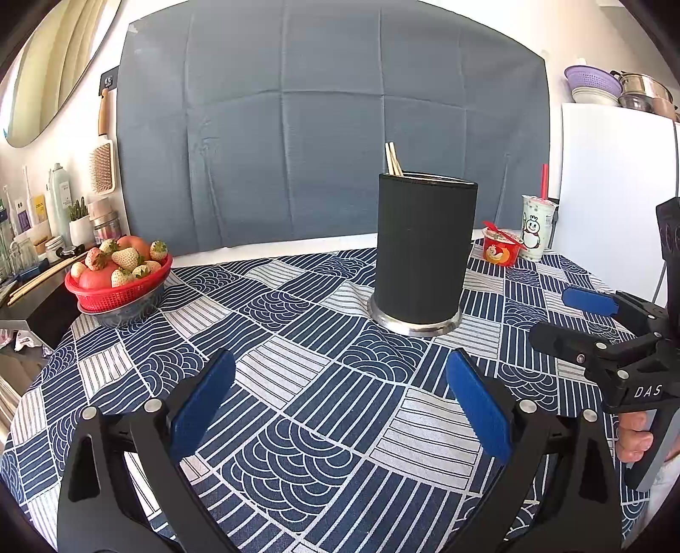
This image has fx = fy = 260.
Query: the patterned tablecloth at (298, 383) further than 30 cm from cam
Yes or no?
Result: no
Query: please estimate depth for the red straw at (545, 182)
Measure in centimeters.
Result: 40.8 cm
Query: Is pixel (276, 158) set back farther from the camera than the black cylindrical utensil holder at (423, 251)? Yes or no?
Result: yes
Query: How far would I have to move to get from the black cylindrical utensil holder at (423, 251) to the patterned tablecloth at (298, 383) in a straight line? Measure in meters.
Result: 0.164 m
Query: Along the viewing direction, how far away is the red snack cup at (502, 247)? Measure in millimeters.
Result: 417 mm
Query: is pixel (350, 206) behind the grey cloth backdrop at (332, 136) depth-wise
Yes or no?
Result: yes
